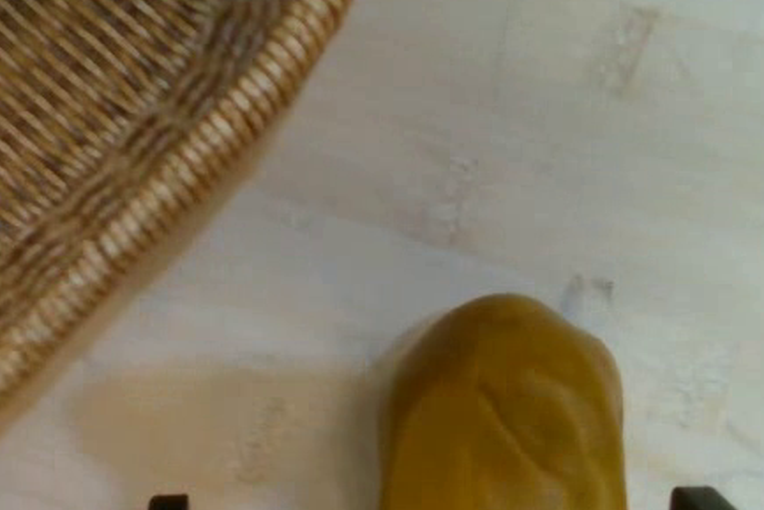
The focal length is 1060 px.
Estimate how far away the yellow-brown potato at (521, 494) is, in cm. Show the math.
Actual size ≈ 4.7 cm
Edges: (380, 494), (625, 494)
Apparent size = 625 − 380 = 245 px
Depth = focal length × actual size ÷ apparent size = 1060 × 4.7 ÷ 245 = 20.3 cm
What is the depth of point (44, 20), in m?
0.28
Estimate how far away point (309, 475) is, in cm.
26.6
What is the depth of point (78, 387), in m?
0.28
